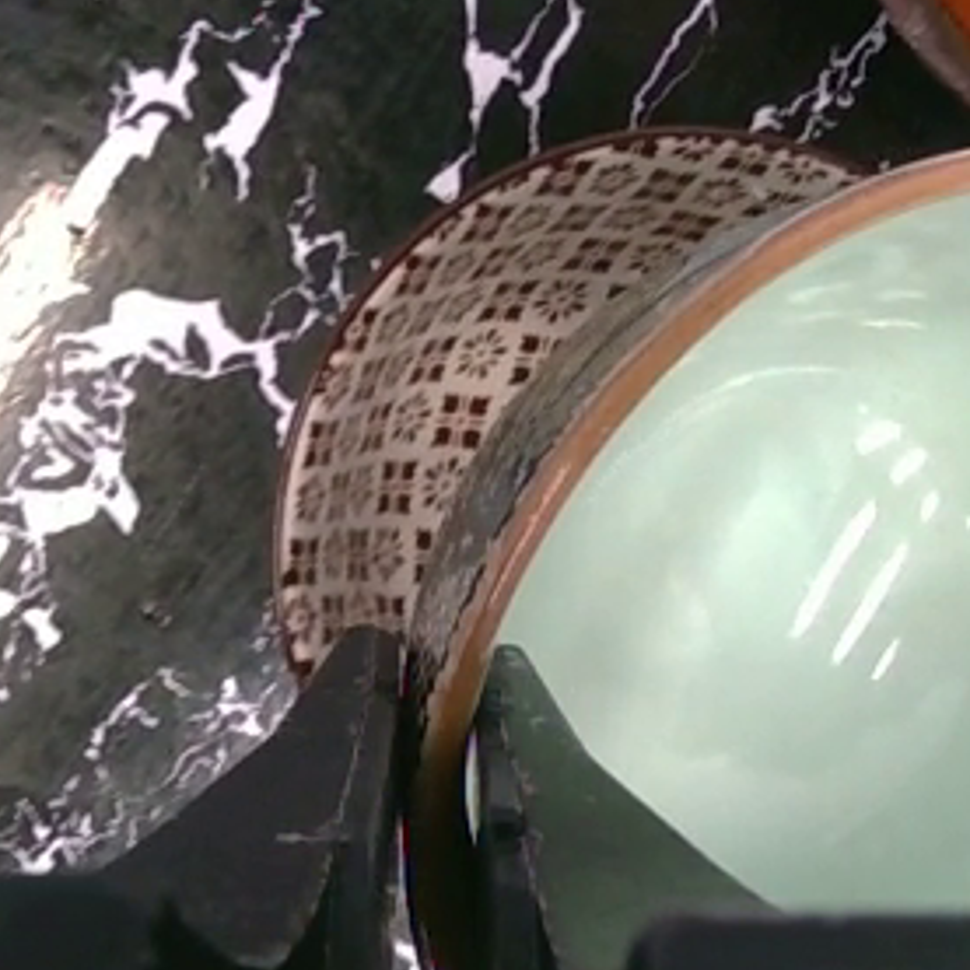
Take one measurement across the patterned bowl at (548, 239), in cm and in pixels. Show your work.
Physical size ≈ 9.6 cm
Edge pixels: (277, 564), (705, 130)
Size in the image = √((705 − 277)² + (564 − 130)²) = 610 px
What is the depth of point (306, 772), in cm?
10.4
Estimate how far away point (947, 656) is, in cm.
18.7
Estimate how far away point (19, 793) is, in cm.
24.6
